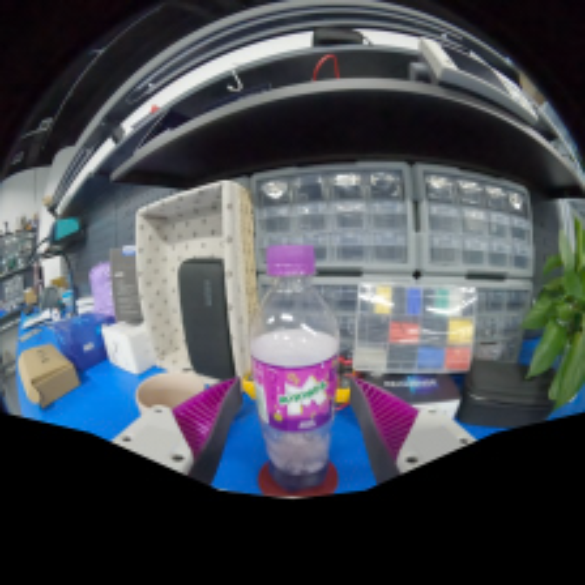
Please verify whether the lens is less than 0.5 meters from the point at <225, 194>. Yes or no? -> Yes.
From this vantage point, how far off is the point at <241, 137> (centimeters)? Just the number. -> 31.6
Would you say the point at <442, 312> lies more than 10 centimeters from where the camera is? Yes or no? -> Yes.
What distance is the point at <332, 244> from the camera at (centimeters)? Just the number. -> 36.2
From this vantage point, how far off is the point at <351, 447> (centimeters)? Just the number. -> 23.0
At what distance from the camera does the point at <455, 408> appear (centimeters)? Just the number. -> 21.5
